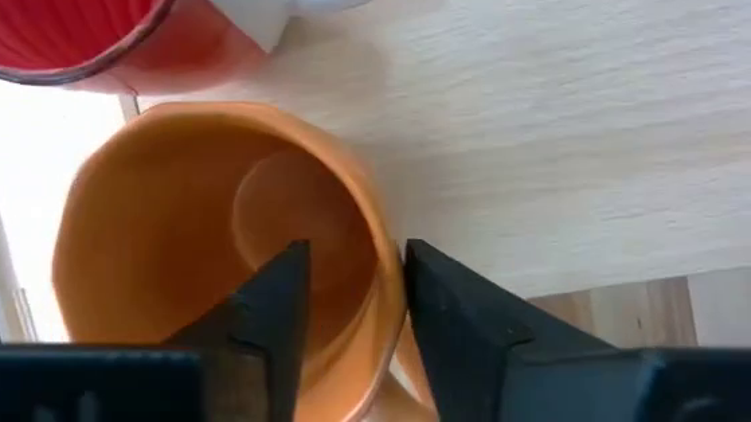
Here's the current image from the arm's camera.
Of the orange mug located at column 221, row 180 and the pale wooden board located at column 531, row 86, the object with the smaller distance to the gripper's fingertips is the orange mug.
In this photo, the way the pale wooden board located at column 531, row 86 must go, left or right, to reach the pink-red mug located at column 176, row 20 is left.
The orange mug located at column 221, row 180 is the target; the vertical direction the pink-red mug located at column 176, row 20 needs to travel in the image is down.
